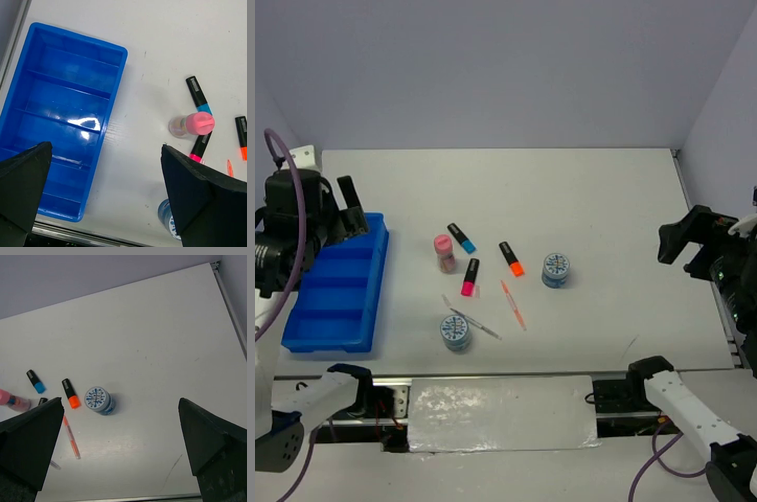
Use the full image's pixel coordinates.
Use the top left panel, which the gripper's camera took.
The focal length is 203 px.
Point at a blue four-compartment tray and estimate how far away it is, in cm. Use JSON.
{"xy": [62, 133], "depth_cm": 45.8}
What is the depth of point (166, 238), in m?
0.457
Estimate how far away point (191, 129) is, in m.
0.365
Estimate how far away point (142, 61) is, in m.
0.486
